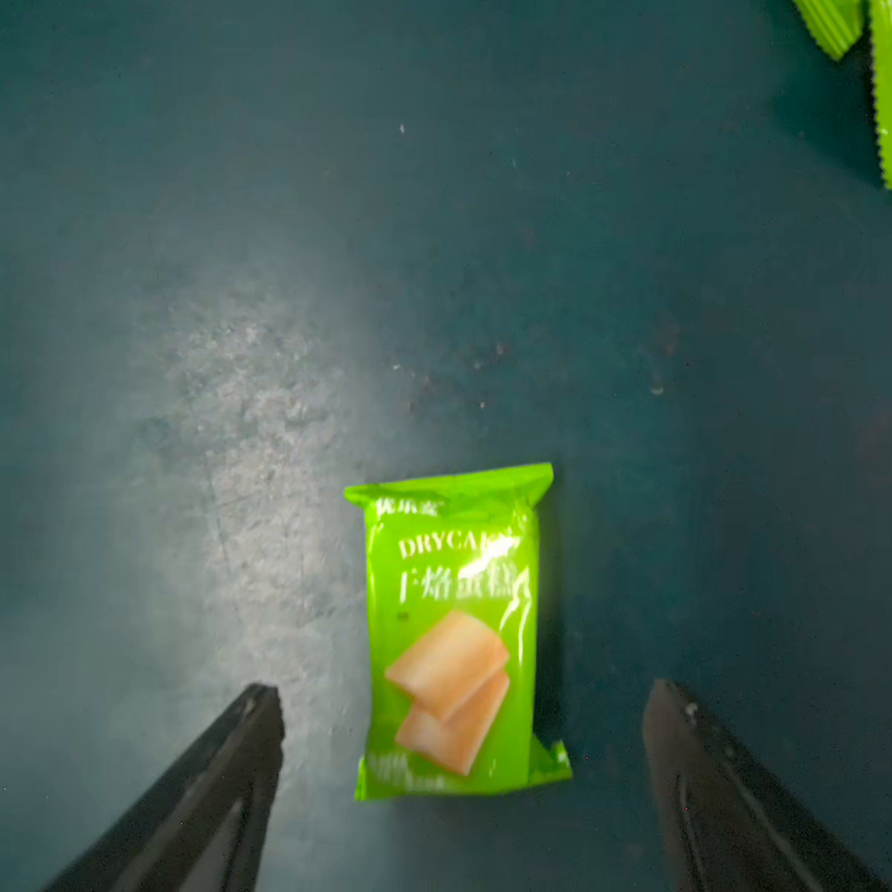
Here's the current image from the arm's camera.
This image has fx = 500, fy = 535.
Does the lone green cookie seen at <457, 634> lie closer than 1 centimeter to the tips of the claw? no
